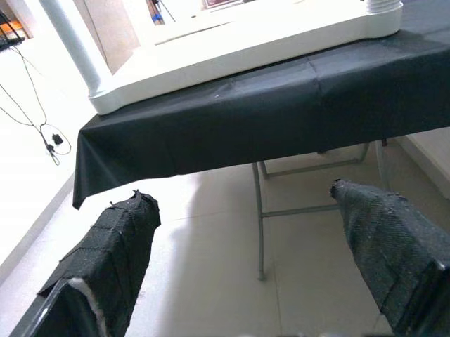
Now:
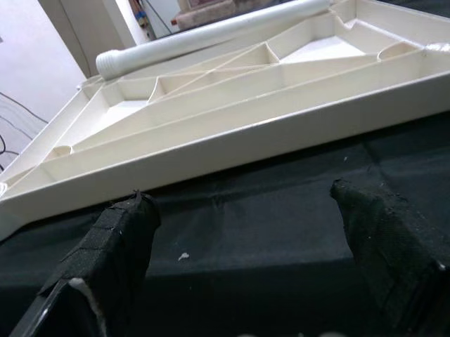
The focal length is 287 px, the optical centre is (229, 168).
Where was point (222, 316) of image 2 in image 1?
[234, 112]
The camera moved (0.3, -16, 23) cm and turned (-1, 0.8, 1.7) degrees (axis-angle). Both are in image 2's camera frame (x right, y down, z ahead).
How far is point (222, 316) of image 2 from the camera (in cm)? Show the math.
Match in image 1: (234, 112)
Lens distortion: small
Without the rotation = (234, 112) rotated by (1, -0.8, -1.7) degrees = (228, 107)
Parallax in y = 107 - 316 = -209 px
Pixels from centre = 107 - 168 = -61 px
Depth = (focal length * move down - pixels from centre * move ahead) / parallax = (287 * (-16) - (-61) * 23) / (-209) = (-4592 - (-1403)) / (-209) = -3189 / (-209) = 15.3 cm
